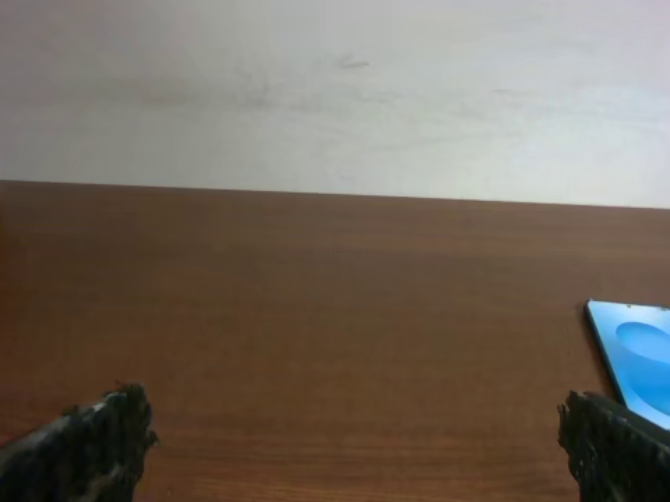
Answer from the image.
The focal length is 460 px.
Operator: How much further along its pointing direction must the tool tip go to reach the level of the phone at [667, 388]?
Robot: 17.7 cm.
Operator: Which side would I find the phone at [667, 388] on relative to my fingers, left or right?
Robot: Right.
